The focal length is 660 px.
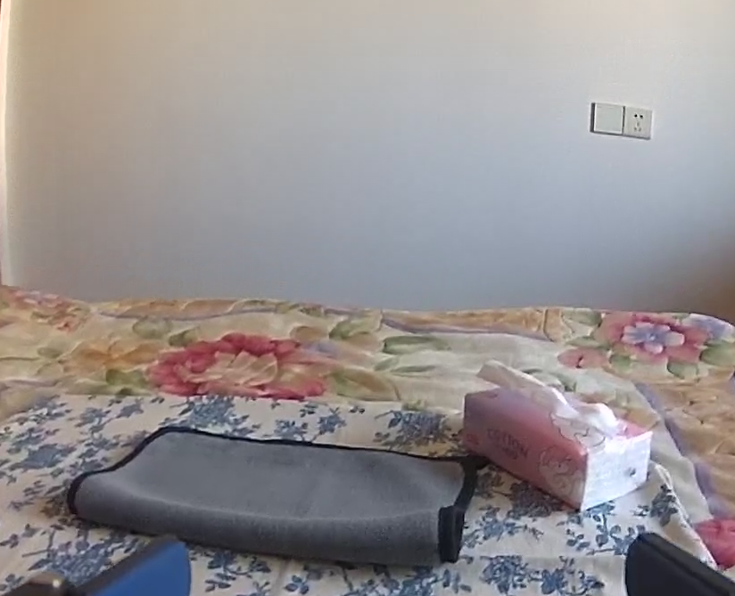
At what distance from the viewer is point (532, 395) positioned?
21.62 inches

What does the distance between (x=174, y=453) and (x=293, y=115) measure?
4.783 feet

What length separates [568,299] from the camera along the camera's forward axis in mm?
1855

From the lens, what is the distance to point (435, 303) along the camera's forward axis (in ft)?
6.305

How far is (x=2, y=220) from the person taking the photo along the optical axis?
2.056m

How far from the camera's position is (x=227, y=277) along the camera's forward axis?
2.007 metres

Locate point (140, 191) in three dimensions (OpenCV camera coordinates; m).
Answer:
(-0.715, -0.347, 1.991)

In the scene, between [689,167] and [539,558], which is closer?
[539,558]

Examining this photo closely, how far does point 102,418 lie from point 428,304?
1333mm

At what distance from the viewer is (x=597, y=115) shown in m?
1.740

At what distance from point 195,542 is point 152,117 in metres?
1.748

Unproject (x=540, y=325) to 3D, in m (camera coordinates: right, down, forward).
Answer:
(0.286, 0.043, 1.076)

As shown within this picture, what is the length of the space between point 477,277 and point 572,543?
4.787 feet

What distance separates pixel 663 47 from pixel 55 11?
1.895m

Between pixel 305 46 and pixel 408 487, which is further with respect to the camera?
pixel 305 46

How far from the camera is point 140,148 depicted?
6.425ft

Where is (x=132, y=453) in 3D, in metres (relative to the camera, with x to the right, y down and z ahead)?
(-0.218, 0.137, 0.568)

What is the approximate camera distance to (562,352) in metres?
0.987

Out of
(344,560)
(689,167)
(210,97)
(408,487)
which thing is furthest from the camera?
(210,97)

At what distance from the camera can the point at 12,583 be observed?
37.7 centimetres

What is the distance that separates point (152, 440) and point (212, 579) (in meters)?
0.218

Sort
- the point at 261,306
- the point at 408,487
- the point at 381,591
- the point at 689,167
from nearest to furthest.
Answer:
the point at 381,591, the point at 408,487, the point at 261,306, the point at 689,167

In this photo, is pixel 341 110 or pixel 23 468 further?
pixel 341 110
